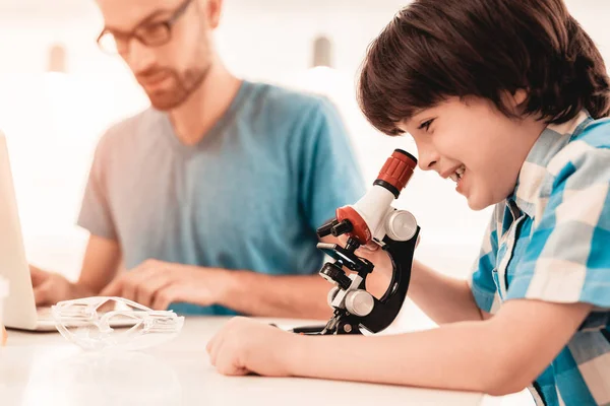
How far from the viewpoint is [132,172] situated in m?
1.94

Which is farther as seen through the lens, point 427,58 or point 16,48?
point 16,48

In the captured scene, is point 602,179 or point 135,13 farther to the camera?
point 135,13

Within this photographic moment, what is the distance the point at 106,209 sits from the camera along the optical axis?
1954mm

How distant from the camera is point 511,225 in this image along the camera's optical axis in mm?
1058

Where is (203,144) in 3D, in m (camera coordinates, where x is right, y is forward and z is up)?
(-0.27, 1.87, 0.16)

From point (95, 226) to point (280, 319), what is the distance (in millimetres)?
609

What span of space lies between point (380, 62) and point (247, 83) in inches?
35.7

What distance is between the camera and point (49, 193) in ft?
6.73

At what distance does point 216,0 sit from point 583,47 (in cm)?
116

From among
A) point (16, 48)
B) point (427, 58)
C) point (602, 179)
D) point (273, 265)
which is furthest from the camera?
point (16, 48)

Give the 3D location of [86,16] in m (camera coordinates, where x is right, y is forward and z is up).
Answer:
(-0.64, 2.06, 0.55)

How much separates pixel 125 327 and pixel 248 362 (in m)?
0.47

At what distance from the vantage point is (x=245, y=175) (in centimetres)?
184

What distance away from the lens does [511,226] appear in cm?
105

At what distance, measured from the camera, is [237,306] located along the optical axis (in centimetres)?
181

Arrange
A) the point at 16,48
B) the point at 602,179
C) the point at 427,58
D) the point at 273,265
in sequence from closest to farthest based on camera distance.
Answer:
the point at 602,179 → the point at 427,58 → the point at 273,265 → the point at 16,48

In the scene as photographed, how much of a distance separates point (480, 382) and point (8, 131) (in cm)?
177

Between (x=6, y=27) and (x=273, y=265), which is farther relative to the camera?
(x=6, y=27)

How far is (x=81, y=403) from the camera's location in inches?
28.0

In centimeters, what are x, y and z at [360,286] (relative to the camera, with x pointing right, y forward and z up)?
(7, 94, -11)

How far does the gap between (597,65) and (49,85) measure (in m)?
1.61

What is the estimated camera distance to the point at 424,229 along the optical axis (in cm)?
189
